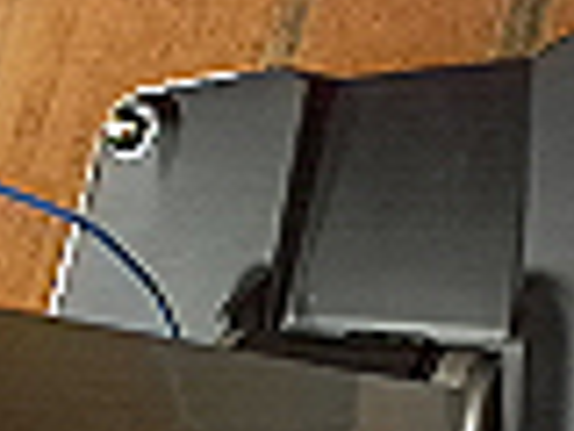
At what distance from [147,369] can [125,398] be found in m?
0.01

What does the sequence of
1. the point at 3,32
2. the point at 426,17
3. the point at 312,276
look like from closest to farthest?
the point at 312,276
the point at 426,17
the point at 3,32

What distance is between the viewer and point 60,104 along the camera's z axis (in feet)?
3.64

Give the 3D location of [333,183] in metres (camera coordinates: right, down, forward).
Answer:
(0.040, -0.027, 0.546)

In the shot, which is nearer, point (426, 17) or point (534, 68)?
point (534, 68)

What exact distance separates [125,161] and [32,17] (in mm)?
710

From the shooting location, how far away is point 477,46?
0.77 meters

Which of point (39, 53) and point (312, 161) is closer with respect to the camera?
point (312, 161)

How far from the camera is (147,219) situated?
584 millimetres

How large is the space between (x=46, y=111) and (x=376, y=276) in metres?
0.81

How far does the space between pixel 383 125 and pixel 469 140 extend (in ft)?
0.26

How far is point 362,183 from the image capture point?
0.53 metres

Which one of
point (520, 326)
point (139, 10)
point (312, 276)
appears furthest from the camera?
point (139, 10)

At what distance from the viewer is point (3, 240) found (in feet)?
3.61

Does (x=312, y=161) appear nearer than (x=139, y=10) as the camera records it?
Yes

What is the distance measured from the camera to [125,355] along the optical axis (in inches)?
6.62

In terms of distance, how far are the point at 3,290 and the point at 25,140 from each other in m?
0.25

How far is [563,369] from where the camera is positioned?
1.186 feet

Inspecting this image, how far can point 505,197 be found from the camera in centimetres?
45.5

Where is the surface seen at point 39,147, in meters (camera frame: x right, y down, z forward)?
(-0.397, -0.109, 1.111)

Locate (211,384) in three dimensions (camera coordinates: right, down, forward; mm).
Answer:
(-22, 51, 195)

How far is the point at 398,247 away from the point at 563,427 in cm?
18.4

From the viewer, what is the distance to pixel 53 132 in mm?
1104
